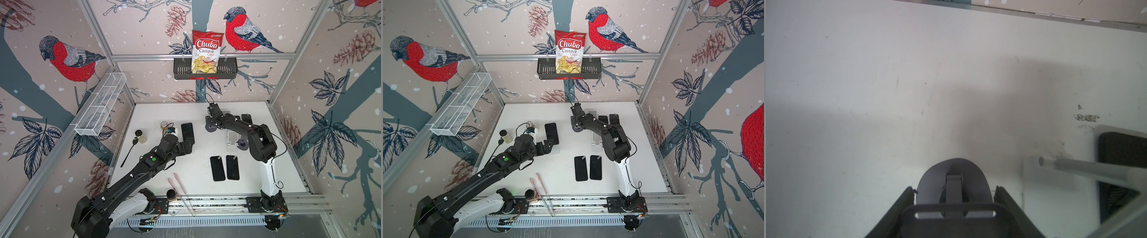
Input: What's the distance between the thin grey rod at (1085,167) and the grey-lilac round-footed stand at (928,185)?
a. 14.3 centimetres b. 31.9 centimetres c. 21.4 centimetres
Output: a. 14.3 centimetres
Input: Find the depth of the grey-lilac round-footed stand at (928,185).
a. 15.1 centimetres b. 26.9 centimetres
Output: a. 15.1 centimetres
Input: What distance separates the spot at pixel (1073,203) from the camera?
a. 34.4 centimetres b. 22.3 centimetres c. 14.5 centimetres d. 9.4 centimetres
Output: c. 14.5 centimetres
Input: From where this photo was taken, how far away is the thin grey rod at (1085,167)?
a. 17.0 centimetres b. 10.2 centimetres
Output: b. 10.2 centimetres
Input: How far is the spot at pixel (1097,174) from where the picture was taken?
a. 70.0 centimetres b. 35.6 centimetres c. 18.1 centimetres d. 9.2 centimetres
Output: d. 9.2 centimetres
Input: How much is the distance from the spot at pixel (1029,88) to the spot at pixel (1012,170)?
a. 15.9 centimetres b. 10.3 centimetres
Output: b. 10.3 centimetres
